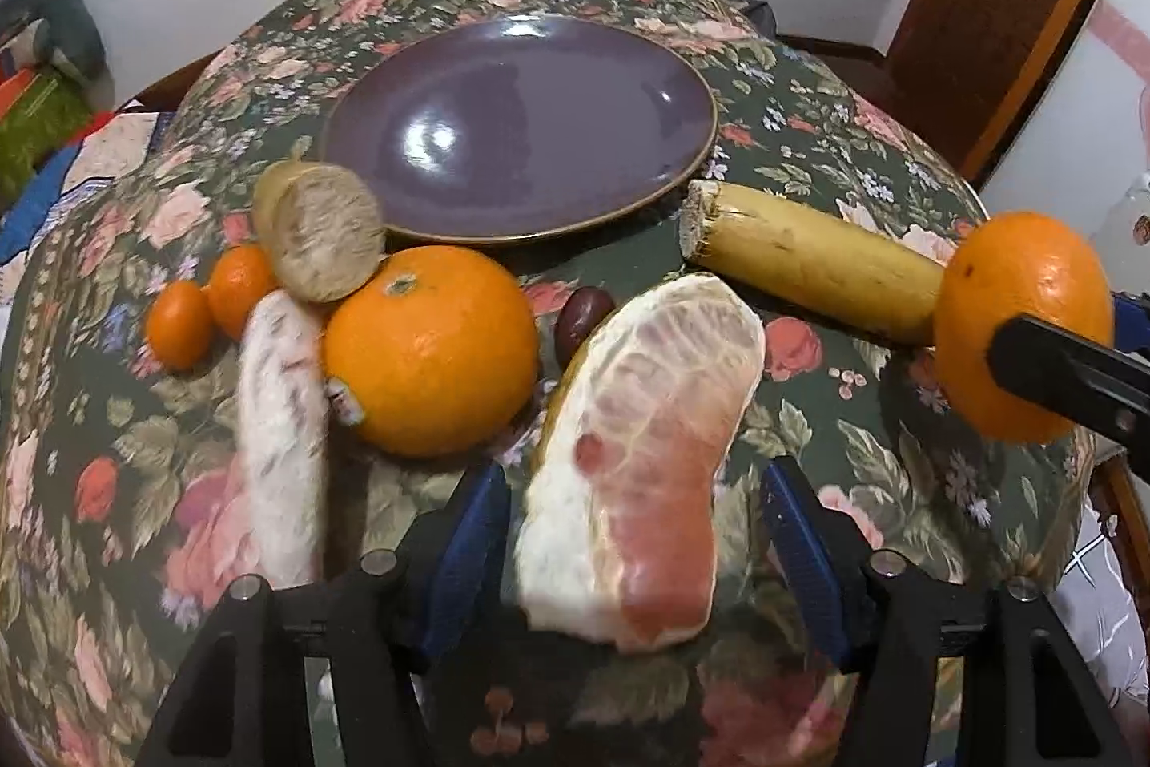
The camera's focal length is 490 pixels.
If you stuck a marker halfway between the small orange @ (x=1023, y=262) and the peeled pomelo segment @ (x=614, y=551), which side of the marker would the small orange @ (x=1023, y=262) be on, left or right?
Right.
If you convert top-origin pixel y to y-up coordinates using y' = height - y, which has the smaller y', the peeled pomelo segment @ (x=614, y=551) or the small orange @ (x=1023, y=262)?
The peeled pomelo segment.
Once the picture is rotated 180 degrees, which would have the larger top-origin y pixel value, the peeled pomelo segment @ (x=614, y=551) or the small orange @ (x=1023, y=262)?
The small orange.
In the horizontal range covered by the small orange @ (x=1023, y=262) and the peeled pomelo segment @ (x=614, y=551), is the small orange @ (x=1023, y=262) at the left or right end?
Right.
